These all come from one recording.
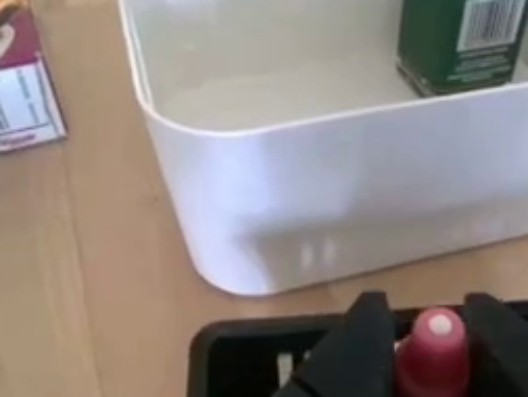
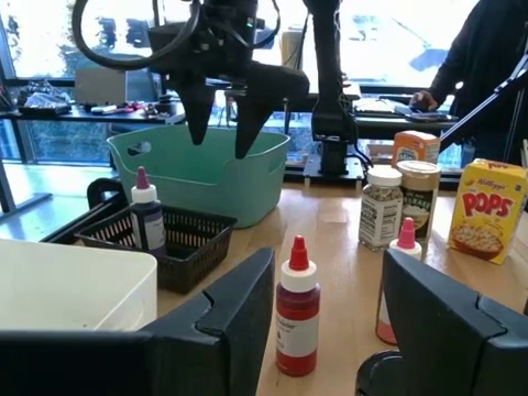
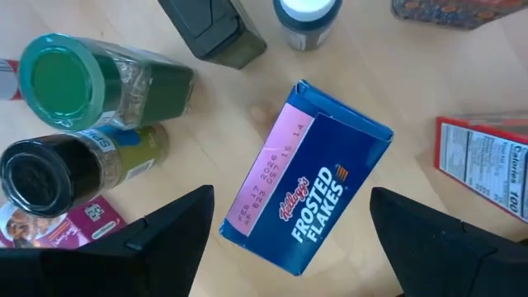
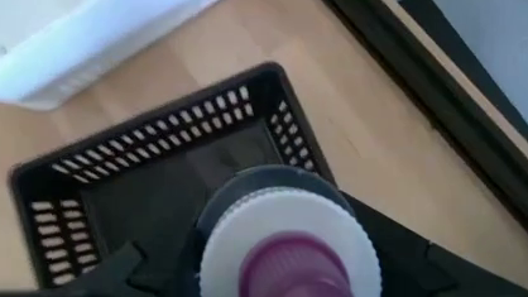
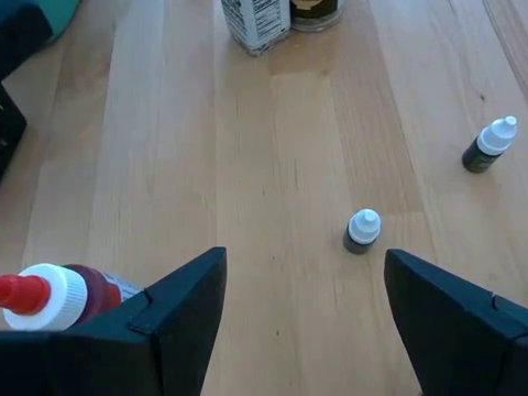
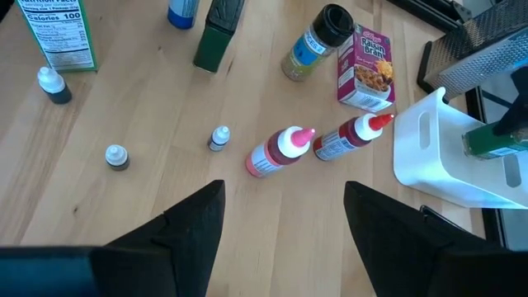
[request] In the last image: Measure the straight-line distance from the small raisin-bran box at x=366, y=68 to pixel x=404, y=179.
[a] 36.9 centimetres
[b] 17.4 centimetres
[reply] b
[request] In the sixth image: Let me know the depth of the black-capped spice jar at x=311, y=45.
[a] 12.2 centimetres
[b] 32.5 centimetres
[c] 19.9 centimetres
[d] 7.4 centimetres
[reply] b
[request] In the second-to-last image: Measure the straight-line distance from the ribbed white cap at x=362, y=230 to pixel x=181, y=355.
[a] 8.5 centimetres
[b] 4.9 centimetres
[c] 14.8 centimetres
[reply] c
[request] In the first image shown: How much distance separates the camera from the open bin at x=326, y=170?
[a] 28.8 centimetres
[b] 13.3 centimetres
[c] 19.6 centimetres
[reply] c
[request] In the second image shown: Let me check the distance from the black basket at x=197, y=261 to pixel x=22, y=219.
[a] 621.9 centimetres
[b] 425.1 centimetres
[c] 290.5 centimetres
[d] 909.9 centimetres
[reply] c
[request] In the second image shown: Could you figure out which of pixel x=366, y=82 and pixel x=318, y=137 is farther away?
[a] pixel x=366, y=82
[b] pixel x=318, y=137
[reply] a
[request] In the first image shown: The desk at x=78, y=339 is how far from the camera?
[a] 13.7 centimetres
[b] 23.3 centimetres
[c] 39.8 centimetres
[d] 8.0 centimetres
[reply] b
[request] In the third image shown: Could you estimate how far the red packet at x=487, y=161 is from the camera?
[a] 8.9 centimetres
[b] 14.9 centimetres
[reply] b
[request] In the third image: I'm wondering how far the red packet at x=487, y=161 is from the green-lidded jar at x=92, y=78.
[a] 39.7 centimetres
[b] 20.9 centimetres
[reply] b
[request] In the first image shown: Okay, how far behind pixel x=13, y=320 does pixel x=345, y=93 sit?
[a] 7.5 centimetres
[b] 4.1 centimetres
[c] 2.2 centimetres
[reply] a
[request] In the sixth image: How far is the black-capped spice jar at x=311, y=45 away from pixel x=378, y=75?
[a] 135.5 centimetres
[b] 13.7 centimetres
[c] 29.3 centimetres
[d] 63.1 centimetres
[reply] b
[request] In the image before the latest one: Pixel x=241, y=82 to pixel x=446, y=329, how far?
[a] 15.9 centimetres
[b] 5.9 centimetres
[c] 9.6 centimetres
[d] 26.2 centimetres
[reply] d
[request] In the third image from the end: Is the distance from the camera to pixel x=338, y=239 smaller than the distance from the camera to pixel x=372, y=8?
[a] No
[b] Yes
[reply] b
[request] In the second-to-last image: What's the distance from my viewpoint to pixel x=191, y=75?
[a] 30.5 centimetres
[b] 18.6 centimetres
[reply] a
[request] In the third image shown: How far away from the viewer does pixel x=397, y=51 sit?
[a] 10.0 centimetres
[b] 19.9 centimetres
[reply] b
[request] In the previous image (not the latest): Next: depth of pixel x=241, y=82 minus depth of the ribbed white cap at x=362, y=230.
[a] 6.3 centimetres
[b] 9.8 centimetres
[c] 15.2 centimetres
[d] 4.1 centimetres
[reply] b
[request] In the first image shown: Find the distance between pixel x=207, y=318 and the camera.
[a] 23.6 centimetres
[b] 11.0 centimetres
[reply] a
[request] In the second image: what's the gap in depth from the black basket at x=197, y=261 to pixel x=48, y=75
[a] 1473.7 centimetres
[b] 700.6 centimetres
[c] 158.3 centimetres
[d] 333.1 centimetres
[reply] d
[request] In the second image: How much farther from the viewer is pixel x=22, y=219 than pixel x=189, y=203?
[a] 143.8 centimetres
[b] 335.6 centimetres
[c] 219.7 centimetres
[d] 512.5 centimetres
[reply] c
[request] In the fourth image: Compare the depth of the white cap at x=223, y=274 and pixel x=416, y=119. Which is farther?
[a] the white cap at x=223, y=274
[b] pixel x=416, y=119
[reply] b
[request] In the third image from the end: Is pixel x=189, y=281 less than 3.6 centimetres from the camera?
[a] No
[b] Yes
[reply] a
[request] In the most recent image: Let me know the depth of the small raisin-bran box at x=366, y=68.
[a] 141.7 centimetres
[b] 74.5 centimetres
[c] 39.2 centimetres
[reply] c
